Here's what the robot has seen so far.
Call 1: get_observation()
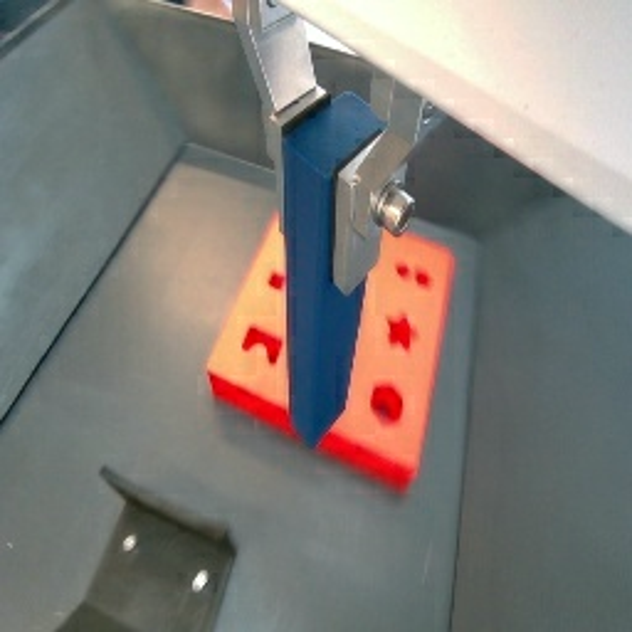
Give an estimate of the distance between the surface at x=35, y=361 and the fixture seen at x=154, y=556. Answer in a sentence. A string stretched from the surface at x=35, y=361 to the fixture seen at x=154, y=556 would measure 23.6 cm.
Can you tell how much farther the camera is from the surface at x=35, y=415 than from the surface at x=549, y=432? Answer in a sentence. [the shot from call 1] Subtracting the depth of the surface at x=549, y=432 from that of the surface at x=35, y=415 gives 6.0 cm.
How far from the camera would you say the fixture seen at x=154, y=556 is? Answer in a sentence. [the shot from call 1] The fixture seen at x=154, y=556 is at a depth of 36.7 cm.
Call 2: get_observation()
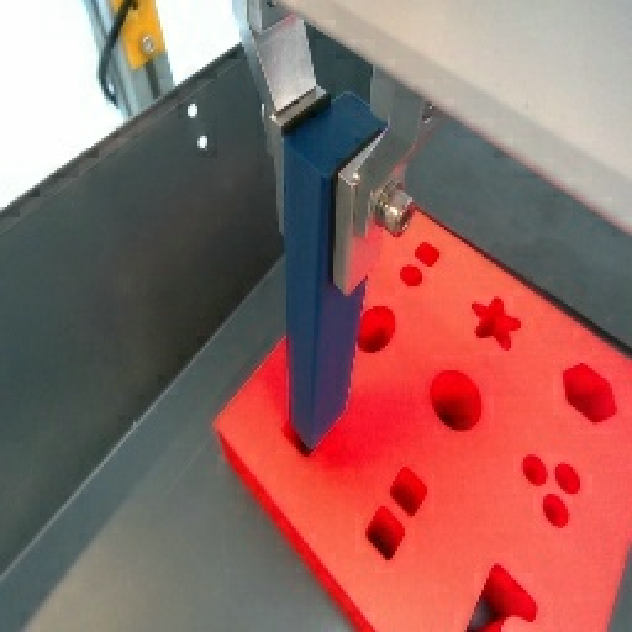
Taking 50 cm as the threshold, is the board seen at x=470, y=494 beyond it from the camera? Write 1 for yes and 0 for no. 0
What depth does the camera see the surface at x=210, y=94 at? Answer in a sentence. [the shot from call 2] The estimated depth of the surface at x=210, y=94 from the camera is 29.5 cm.
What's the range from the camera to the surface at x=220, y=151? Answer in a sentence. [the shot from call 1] The distance between the lens and the surface at x=220, y=151 is 63.3 cm.
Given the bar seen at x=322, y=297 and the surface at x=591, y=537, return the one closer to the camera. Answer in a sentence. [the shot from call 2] Depth-wise, of the bar seen at x=322, y=297 and the surface at x=591, y=537, the nearer is the bar seen at x=322, y=297.
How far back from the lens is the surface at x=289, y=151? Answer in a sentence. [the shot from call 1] From where the picture was taken, the surface at x=289, y=151 is about 12.4 cm away.
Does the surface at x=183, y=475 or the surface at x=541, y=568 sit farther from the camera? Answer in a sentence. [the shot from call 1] Comparing the surface at x=183, y=475 with the surface at x=541, y=568, the object at greater depth is the surface at x=183, y=475.
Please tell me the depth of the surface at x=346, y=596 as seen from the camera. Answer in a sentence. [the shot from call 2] The range from the camera to the surface at x=346, y=596 is 21.6 cm.
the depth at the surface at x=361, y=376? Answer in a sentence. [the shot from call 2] From where the picture was taken, the surface at x=361, y=376 is about 27.6 cm away.
